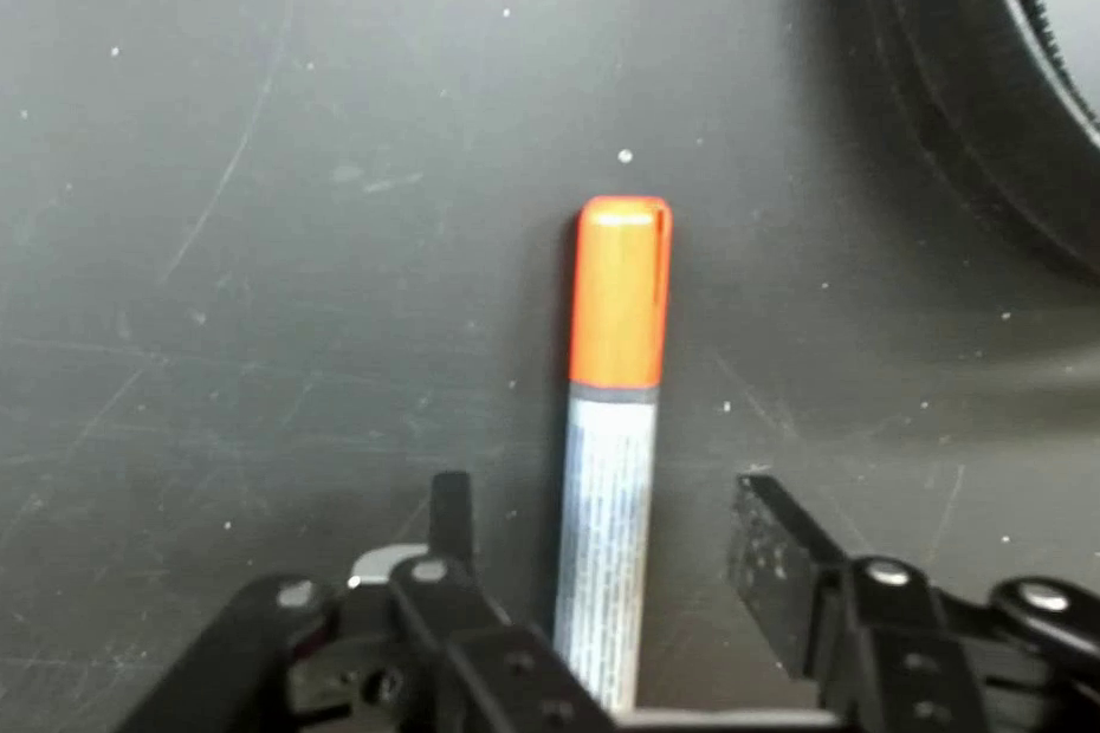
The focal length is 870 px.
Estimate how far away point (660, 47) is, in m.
0.174
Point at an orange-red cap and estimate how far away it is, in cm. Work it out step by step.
Location: (622, 222)
Edges: (614, 386), (626, 197)
Apparent size = sqrt((626 - 614)^2 + (386 - 197)^2) = 189 px
Actual size: about 3.7 cm
Distance from the camera = focal length * actual size / apparent size = 870 * 3.7 / 189 = 17.0 cm
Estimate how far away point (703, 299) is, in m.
0.188
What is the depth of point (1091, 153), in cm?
14.6
